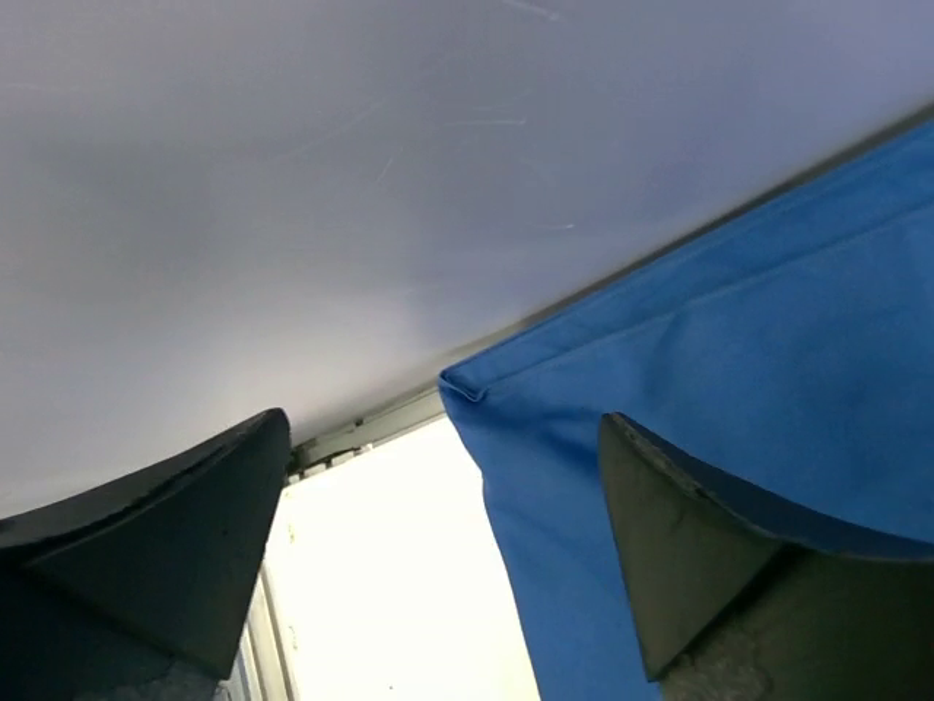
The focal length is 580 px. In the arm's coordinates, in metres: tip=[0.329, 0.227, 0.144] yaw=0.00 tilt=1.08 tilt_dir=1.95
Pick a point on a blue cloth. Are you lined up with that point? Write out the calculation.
Blue cloth: pixel (769, 346)
Going straight down, the gripper lands at: (625, 414)
Offset right in the image ≈ 0.059 m
Offset up in the image ≈ 0.028 m
Image right, in the arm's axes = (cos(yaw), sin(yaw)) = (cos(0.00), sin(0.00)) = (1.000, 0.000)
Image up, in the arm's axes = (-sin(yaw), cos(yaw)) = (0.000, 1.000)
Move = offset right * image right + offset up * image up = 0.059 * (1.000, 0.000) + 0.028 * (0.000, 1.000) = (0.059, 0.028) m
Goal = tip + move = (0.329, 0.227) + (0.059, 0.028) = (0.388, 0.255) m
Length of the move = sqrt(0.059^2 + 0.028^2) = 0.065 m
Lined up (within 0.02 m)? 0.065 >= 0.02, so no
